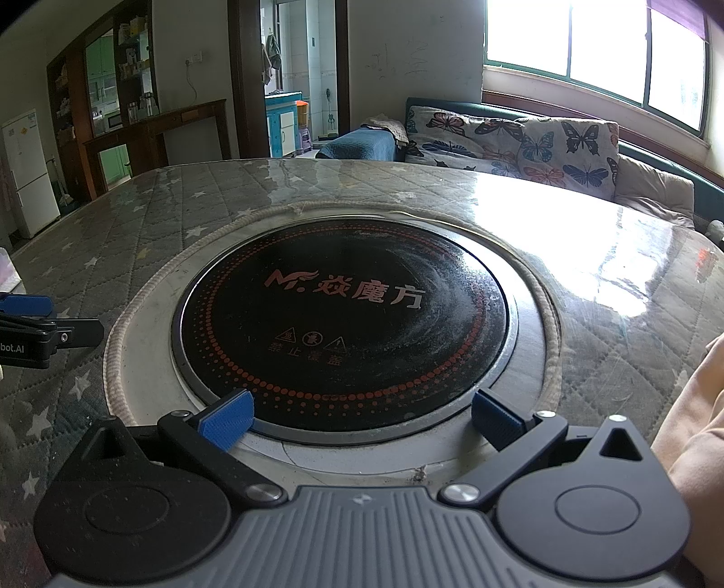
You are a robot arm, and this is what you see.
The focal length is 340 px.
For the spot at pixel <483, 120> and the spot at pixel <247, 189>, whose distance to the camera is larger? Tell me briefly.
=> The spot at pixel <483, 120>, I'd say.
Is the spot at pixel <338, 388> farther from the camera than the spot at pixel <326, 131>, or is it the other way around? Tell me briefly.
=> The more distant is the spot at pixel <326, 131>.
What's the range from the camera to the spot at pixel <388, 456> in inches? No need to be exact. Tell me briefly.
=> I'd say 6 in.
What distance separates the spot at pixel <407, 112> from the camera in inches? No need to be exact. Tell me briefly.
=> The depth is 64 in.
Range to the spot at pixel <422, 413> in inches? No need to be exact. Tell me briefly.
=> Close to 6 in.
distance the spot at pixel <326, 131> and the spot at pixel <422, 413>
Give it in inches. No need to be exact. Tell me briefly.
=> Just about 166 in.
